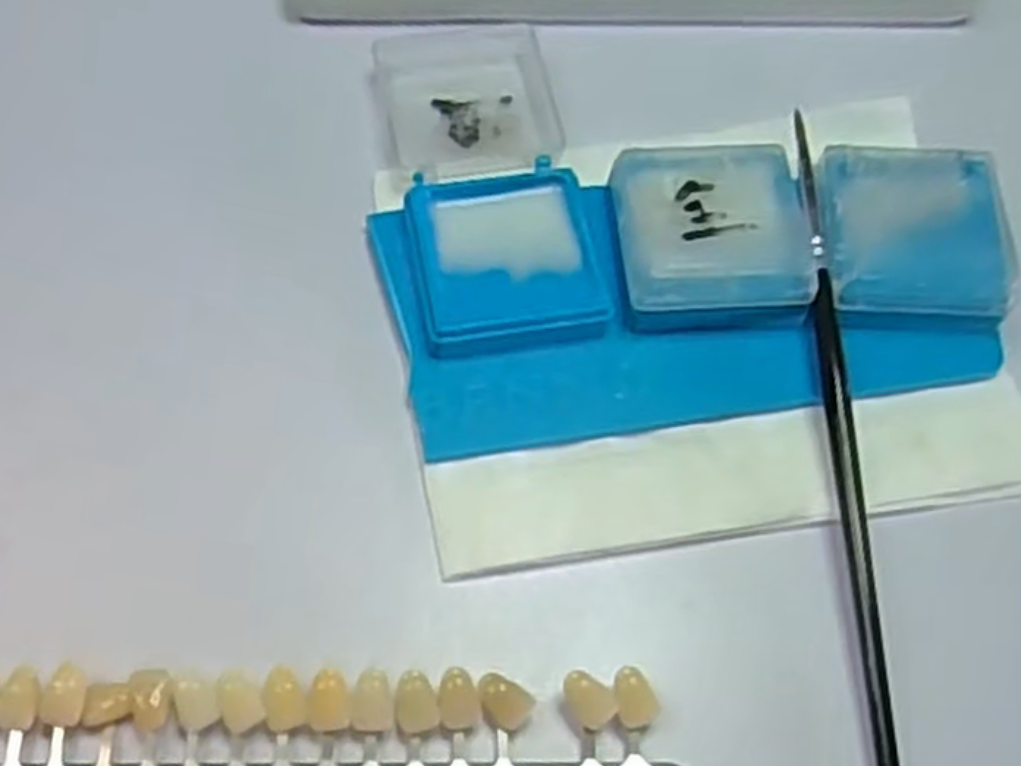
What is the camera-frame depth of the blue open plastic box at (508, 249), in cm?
24.4
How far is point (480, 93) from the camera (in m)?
0.263
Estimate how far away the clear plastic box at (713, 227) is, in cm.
24.2
